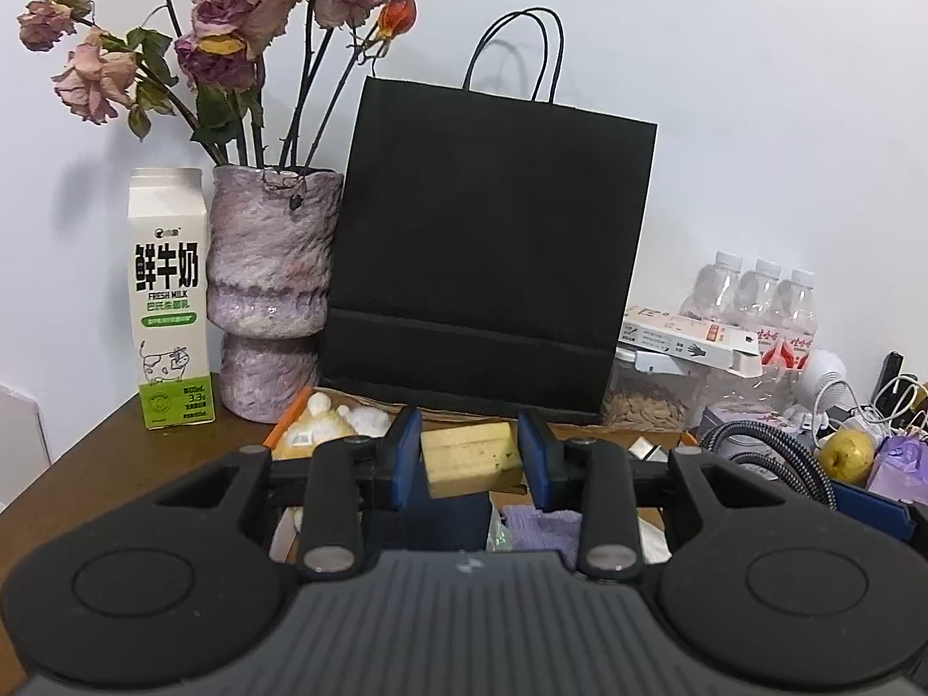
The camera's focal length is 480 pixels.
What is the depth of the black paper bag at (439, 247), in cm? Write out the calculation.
Physical size ≈ 24.8 cm
Edge pixels: (336, 231), (630, 277)
Apparent size = √((630 − 336)² + (277 − 231)²) = 298 px
Depth = focal length × physical size / apparent size = 480 × 24.8 / 298 = 39.9 cm
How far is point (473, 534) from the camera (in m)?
0.24
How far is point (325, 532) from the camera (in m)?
0.07
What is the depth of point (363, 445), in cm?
10.2
